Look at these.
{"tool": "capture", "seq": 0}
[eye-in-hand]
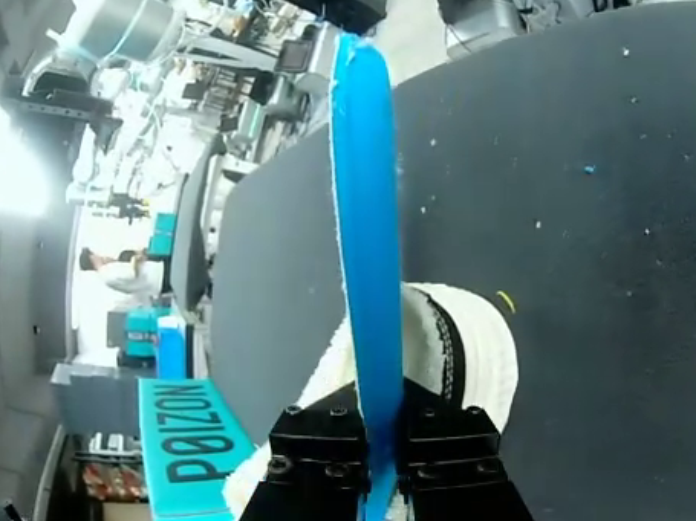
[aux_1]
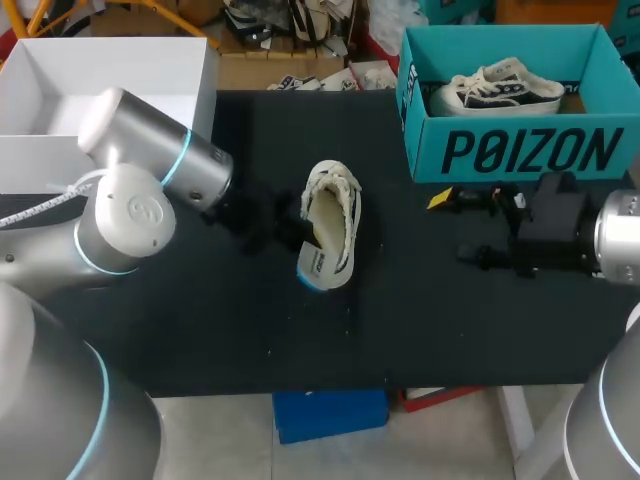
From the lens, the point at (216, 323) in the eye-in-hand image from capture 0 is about 57.6 cm away.
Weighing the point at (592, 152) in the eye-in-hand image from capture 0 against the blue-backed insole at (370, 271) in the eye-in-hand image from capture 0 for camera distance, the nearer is the blue-backed insole at (370, 271) in the eye-in-hand image from capture 0.
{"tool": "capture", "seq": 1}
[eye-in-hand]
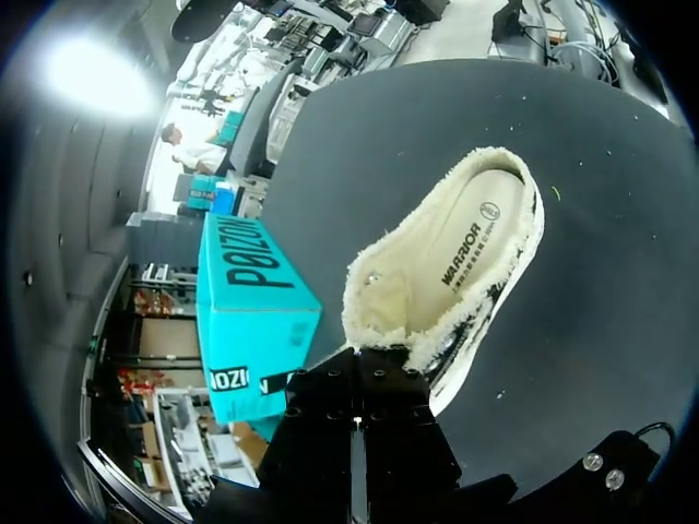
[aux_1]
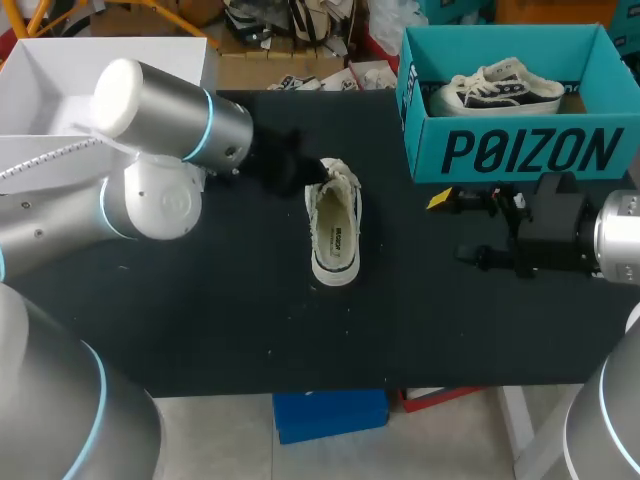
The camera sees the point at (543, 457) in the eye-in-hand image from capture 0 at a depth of 10.2 cm.
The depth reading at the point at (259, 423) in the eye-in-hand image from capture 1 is 114.9 cm.
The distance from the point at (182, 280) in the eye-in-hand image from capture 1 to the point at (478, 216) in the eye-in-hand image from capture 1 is 401.2 cm.
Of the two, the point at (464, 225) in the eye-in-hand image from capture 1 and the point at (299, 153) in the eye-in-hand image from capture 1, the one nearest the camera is the point at (464, 225) in the eye-in-hand image from capture 1.
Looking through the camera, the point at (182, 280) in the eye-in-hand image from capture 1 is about 294.4 cm away.
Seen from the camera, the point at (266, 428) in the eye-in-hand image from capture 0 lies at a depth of 33.6 cm.
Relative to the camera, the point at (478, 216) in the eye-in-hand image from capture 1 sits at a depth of 13.5 cm.
